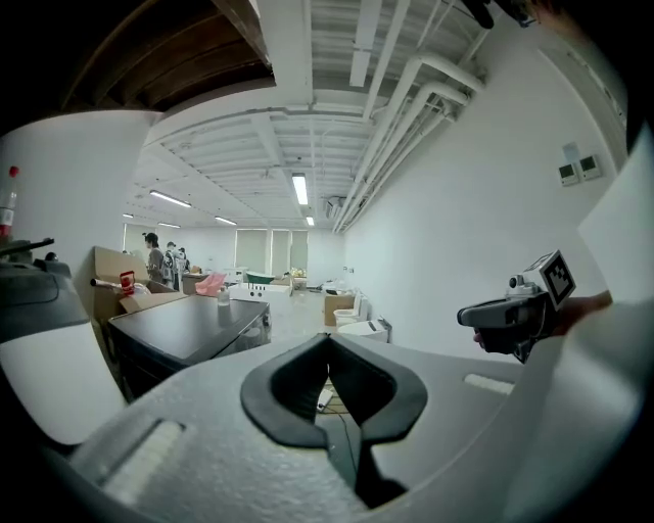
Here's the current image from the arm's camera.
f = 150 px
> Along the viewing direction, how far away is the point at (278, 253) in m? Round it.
approximately 5.3 meters
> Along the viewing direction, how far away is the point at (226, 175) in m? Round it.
approximately 2.5 meters
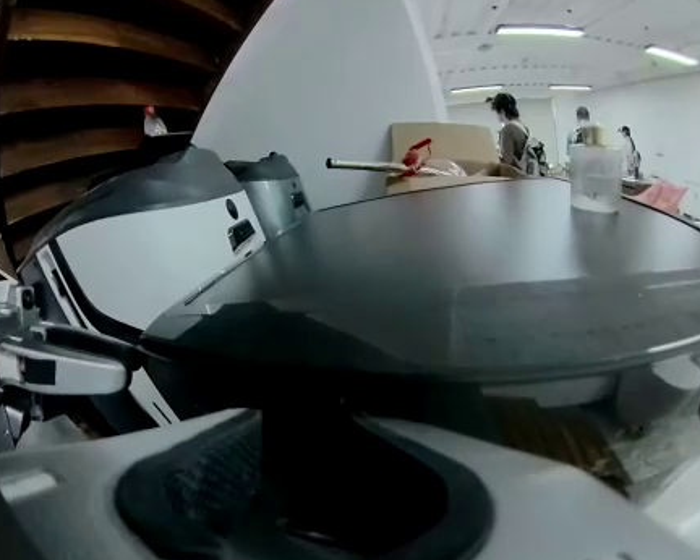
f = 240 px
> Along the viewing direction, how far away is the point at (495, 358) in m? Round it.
approximately 0.1 meters
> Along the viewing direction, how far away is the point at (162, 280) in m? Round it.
approximately 0.4 meters
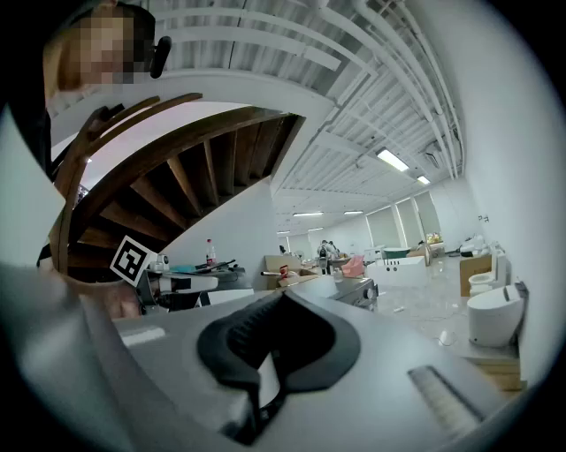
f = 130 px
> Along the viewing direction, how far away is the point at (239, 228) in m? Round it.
approximately 2.0 meters
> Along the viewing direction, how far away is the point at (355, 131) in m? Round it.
approximately 1.6 meters
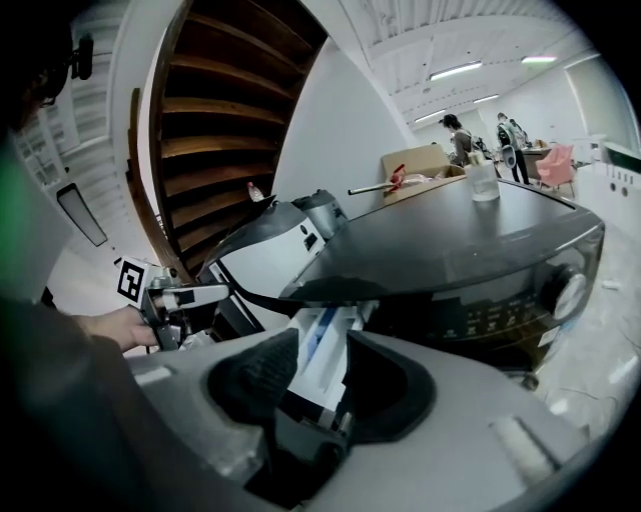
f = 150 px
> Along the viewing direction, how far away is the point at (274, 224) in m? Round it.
approximately 0.6 meters
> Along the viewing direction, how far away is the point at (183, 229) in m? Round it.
approximately 1.1 meters
